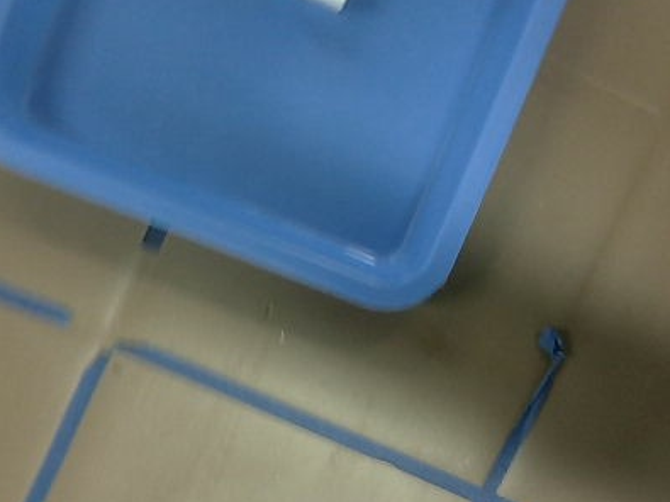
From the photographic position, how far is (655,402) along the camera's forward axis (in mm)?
472

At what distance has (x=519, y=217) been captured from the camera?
0.452 meters

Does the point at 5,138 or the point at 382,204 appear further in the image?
the point at 382,204

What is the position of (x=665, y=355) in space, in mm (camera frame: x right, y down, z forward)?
(199, 63, 468)

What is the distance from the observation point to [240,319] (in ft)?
1.474

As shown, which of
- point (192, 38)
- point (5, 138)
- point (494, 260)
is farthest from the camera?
point (494, 260)

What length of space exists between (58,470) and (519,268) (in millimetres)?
291

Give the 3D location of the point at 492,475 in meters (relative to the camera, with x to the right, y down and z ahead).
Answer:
(0.095, 0.136, 0.471)

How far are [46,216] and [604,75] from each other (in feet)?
1.054

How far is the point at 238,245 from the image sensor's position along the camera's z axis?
412 millimetres

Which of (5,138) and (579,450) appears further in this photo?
(579,450)

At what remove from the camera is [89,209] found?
437 mm

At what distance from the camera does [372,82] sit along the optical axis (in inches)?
17.18

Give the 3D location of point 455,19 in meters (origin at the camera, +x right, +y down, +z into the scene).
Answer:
(0.066, -0.127, 0.435)

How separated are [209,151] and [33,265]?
0.116 meters

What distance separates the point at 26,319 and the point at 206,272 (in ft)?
0.337

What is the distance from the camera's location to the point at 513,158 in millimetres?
448

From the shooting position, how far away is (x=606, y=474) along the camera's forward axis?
47.6 centimetres

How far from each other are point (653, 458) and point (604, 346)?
79 mm

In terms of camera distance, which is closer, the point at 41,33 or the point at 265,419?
the point at 41,33

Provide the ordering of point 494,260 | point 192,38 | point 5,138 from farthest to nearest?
point 494,260
point 192,38
point 5,138

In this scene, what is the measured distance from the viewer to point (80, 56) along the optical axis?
424 millimetres

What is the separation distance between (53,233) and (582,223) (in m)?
0.299
